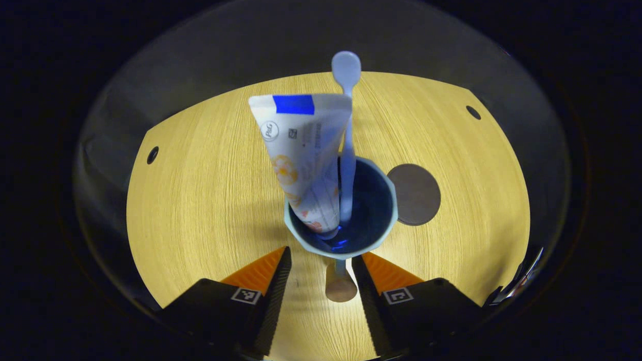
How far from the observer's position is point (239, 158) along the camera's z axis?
0.770 feet

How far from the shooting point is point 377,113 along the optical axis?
26.0 centimetres

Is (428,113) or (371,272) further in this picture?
(428,113)

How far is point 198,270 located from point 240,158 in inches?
9.10

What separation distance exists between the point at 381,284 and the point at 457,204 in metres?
0.229

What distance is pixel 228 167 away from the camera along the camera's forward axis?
0.231 m

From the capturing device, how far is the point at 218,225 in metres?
0.202

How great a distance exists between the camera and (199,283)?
5.8 centimetres

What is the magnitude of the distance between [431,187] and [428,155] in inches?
2.49

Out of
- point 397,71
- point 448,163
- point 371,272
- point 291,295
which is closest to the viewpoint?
point 371,272

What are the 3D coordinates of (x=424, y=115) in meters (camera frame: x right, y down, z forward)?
(0.211, -0.150, 0.262)

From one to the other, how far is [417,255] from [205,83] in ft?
1.868

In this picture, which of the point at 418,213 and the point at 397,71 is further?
the point at 397,71

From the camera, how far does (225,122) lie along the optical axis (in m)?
0.262

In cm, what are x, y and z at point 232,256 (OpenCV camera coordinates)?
(-12.6, 12.4, 18.8)

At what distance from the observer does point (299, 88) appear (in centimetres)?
28.7

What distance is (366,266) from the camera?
10.6cm
